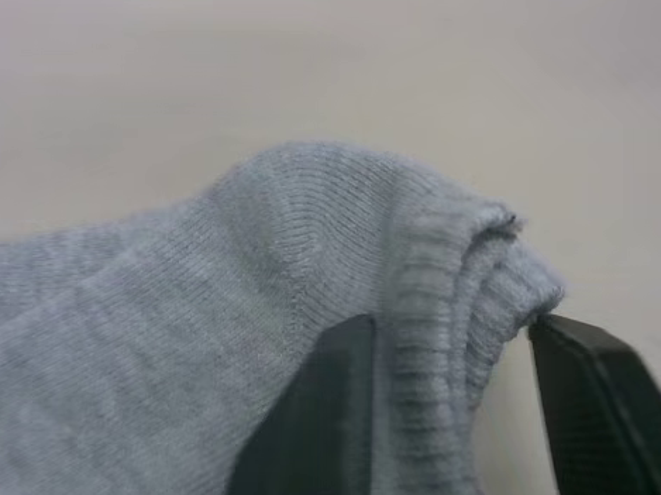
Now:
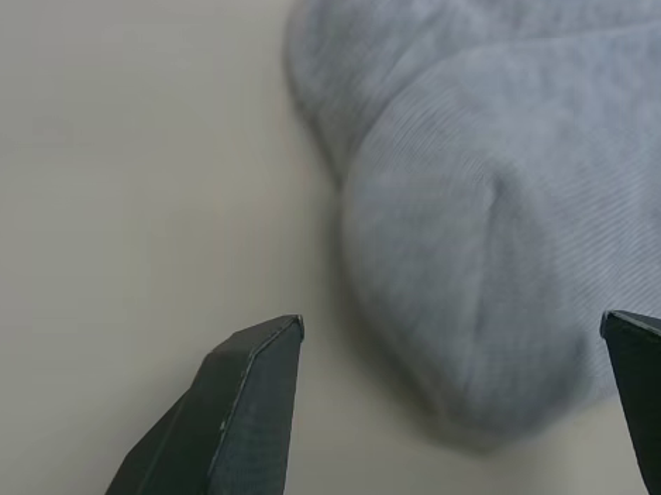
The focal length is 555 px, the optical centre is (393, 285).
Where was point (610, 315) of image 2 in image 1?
on the gripper
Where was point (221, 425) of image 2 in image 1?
on the gripper
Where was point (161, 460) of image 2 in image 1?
on the gripper
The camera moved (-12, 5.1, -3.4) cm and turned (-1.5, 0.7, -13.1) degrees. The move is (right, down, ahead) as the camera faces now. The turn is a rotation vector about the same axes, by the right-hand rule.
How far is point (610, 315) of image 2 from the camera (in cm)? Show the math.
In image 1: it moves with the camera, so can't triangulate
Depth ≈ 9.5 cm
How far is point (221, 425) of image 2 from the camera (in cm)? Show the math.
In image 1: it moves with the camera, so can't triangulate
Depth ≈ 6.4 cm
